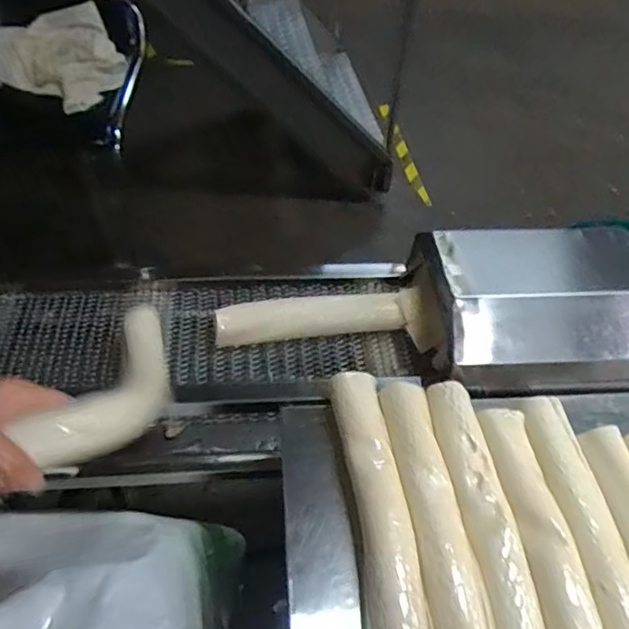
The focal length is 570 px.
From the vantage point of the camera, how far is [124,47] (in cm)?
141.2

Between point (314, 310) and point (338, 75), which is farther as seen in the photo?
point (338, 75)

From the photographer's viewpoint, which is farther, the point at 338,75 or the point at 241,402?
the point at 338,75

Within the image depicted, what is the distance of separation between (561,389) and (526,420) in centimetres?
9.3

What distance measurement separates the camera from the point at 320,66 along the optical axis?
6.966 feet

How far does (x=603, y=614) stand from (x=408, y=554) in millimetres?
162

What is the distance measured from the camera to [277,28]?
6.505 ft

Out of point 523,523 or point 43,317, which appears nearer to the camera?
point 523,523

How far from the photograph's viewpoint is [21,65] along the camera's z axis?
1288 millimetres

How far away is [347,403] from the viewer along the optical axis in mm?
567

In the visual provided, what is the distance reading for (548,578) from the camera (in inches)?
18.52

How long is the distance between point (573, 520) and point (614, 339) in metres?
0.20

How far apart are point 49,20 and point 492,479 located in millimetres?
1435

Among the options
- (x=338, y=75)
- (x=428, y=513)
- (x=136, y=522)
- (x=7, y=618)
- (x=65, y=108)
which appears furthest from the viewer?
(x=338, y=75)

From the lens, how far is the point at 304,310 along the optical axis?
65.8 centimetres

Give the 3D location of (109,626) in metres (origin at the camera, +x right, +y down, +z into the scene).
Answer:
(-0.202, 0.307, 0.560)

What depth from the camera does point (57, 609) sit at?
0.57 metres

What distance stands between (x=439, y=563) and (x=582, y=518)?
140 mm

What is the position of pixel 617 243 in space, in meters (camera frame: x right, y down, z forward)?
(0.345, -0.081, 0.646)

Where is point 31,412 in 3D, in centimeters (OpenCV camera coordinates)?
(-21.4, 7.4, 43.3)

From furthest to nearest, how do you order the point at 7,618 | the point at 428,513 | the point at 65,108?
the point at 65,108 → the point at 7,618 → the point at 428,513

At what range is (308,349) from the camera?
66.6 centimetres

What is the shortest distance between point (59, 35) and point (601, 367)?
4.438 feet
